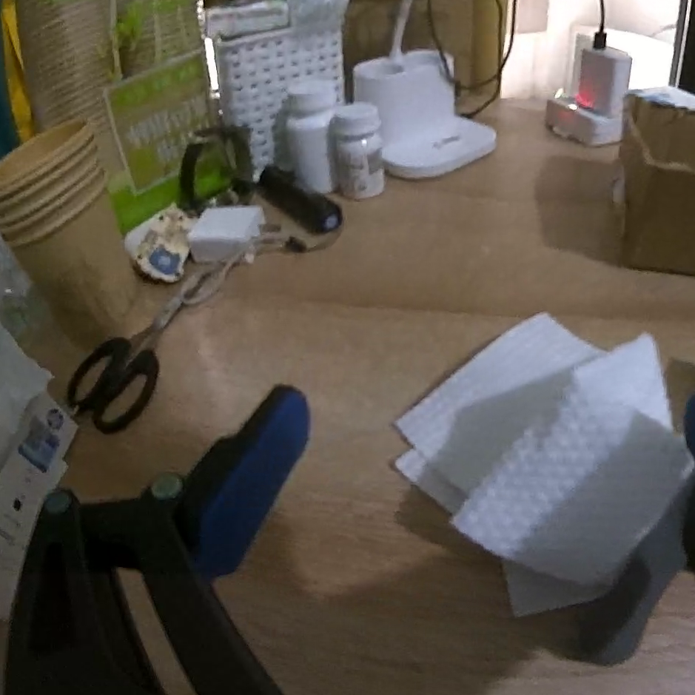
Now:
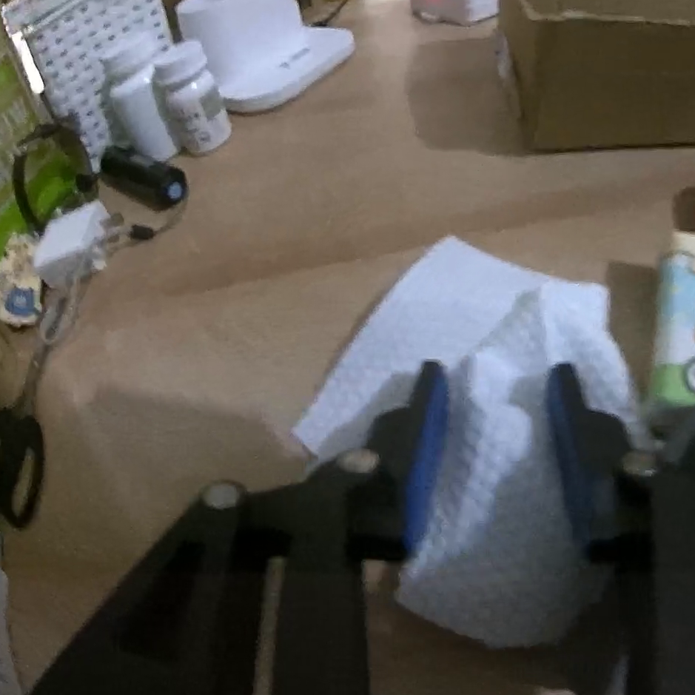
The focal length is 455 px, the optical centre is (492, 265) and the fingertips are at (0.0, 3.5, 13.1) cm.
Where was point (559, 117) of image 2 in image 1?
[654, 243]
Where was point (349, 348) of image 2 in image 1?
[455, 373]
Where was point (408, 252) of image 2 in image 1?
[514, 318]
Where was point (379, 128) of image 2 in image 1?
[508, 219]
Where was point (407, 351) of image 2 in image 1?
[500, 383]
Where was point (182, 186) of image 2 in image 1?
[338, 219]
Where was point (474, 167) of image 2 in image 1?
[580, 267]
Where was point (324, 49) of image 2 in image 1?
[471, 141]
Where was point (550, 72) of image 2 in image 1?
[653, 207]
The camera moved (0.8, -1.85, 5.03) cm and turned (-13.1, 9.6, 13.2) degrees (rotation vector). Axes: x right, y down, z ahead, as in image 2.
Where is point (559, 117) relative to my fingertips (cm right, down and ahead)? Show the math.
Match in image 1: (654, 243)
Lens distortion: small
Corrected for the turn = (654, 243) rotated by (13.1, -9.6, -13.2) degrees = (557, 111)
Shift in y = 111 - 117 = -6 px, too small to triangulate
Estimated depth ≈ 18.6 cm
Right of the camera ≈ 2.9 cm
Down from the camera ≈ -6.3 cm
From the fingertips = (right, down, depth) - fingertips = (2.9, -6.3, 18.6) - (0.0, 3.5, 13.1) = (2.9, -9.8, 5.5) cm
Between the fingers? no
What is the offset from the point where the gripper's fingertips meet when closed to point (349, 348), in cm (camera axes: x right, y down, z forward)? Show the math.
Match in image 1: (455, 373)
Lens distortion: small
Corrected for the turn = (455, 373) rotated by (13.1, -9.6, -13.2) degrees = (393, 283)
Shift in y = 283 - 348 = -65 px
Pixels from centre = 283 - 265 = 18 px
Depth = (focal length · move down - pixels from centre · move ahead) / shift = (455 · (-1.85) - 18 · 5.03) / (-65) = (-841.75 - 90.54) / (-65) = -932.29 / (-65) = 14.3 cm
Right of the camera ≈ -4.7 cm
Down from the camera ≈ 2.7 cm
From the fingertips = (right, down, depth) - fingertips = (-4.7, 2.7, 14.3) - (0.0, 3.5, 13.1) = (-4.7, -0.8, 1.2) cm
Between the fingers? maybe
